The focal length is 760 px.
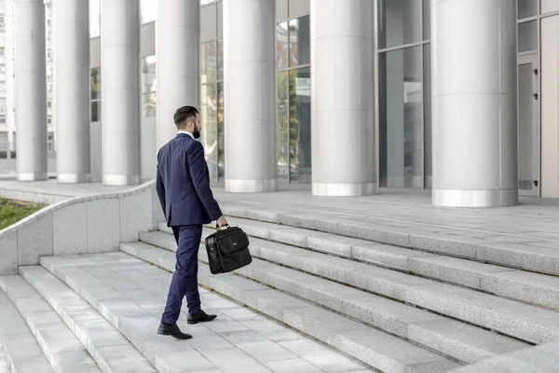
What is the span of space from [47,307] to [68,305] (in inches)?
26.8

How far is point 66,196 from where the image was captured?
20672 millimetres

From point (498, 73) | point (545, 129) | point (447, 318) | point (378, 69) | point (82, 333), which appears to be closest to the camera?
point (447, 318)

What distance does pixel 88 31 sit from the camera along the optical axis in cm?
3030

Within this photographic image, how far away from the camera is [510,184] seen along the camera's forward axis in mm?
12875

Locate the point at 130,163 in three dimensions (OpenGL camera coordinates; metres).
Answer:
(-5.27, 0.81, -26.95)

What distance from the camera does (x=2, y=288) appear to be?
1187cm

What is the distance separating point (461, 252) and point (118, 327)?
3.56 m

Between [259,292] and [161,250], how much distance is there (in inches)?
183

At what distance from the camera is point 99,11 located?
115 feet

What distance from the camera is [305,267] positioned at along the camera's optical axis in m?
8.83

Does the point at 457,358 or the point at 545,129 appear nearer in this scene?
the point at 457,358

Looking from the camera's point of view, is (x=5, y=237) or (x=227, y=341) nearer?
(x=227, y=341)

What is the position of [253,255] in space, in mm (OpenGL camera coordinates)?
(-348, -931, -10328)

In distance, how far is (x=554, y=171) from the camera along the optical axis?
658 inches

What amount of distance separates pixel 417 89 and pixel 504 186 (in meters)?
9.02

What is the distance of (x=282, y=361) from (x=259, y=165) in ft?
43.2

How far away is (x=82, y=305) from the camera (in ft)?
30.5

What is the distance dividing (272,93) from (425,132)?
4.70 meters

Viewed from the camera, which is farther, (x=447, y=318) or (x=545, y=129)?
(x=545, y=129)

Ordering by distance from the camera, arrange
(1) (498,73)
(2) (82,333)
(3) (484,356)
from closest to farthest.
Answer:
(3) (484,356) < (2) (82,333) < (1) (498,73)

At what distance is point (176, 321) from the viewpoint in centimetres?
704

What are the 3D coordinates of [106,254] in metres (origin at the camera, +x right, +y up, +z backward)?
(-3.09, -1.21, -13.59)
